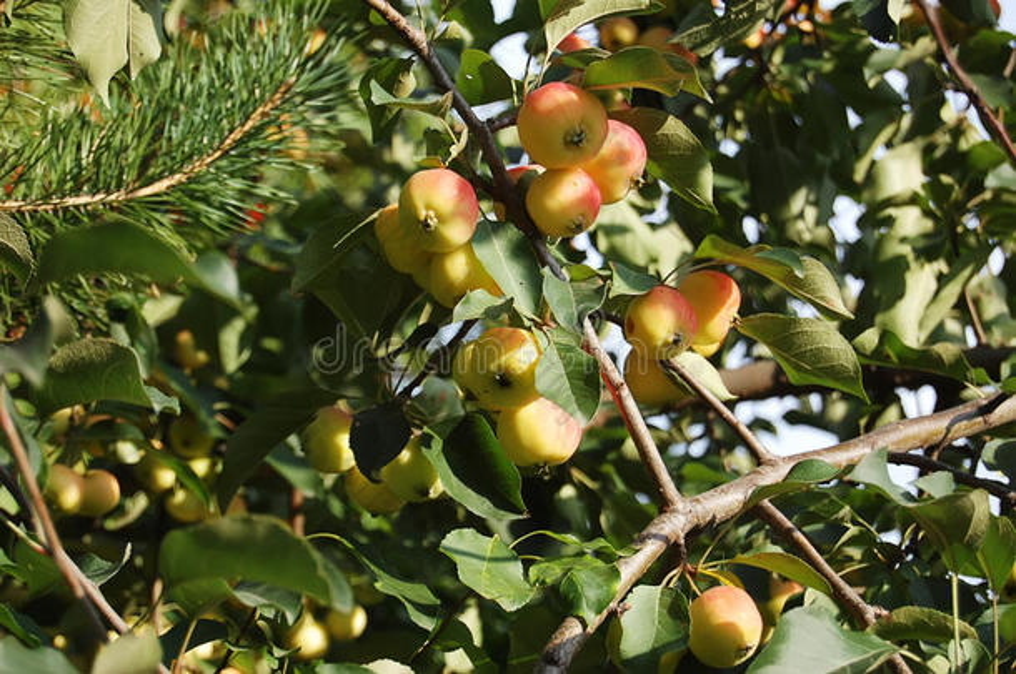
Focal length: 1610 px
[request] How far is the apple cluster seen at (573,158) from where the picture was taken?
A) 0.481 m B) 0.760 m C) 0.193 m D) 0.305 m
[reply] B
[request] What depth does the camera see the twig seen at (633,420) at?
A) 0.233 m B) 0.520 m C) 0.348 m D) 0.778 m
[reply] D
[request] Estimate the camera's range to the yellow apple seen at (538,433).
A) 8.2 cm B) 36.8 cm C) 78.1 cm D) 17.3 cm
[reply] C
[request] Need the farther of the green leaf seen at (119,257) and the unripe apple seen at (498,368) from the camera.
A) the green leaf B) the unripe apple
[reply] B
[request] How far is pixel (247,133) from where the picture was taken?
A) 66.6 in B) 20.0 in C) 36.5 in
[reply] C
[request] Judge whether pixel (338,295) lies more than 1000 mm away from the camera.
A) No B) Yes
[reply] A
